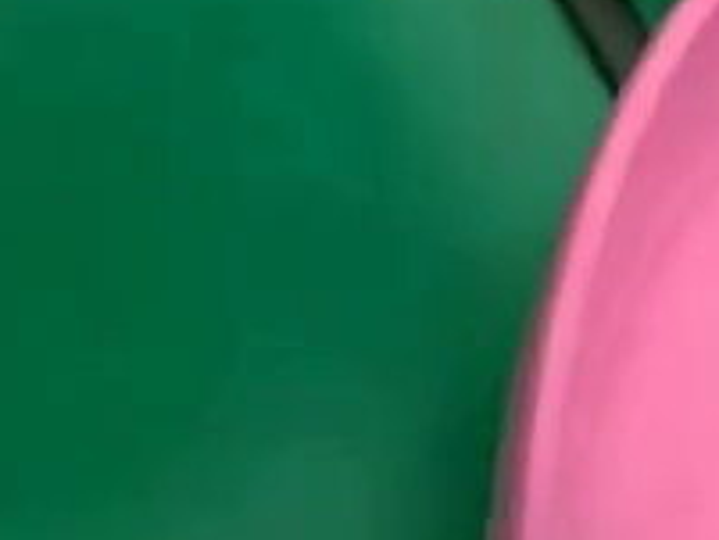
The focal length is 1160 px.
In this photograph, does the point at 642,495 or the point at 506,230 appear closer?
the point at 642,495

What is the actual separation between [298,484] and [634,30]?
0.10m

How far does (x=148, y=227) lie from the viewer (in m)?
0.18

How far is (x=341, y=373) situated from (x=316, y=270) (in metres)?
0.02

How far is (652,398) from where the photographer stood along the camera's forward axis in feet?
0.44

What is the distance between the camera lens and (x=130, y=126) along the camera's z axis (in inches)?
7.52

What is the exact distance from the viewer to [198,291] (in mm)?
181

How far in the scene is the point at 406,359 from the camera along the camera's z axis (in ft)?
0.58

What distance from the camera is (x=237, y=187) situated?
7.40 inches

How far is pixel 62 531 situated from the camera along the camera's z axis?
0.545ft

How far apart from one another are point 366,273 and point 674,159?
0.06 m

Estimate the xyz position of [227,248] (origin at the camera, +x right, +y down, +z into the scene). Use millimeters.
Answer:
(-21, -3, 184)

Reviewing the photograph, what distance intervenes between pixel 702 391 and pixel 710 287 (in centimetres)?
1.3

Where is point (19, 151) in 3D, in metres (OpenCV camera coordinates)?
(-0.054, -0.018, 0.188)

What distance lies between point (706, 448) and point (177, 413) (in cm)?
7.8

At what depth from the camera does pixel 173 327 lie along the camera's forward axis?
0.18 meters

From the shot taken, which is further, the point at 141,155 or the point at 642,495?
the point at 141,155

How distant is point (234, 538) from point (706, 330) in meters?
0.07

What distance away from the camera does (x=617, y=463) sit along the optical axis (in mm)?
127

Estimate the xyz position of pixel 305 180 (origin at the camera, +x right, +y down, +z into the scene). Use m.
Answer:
(-0.009, -0.014, 0.189)
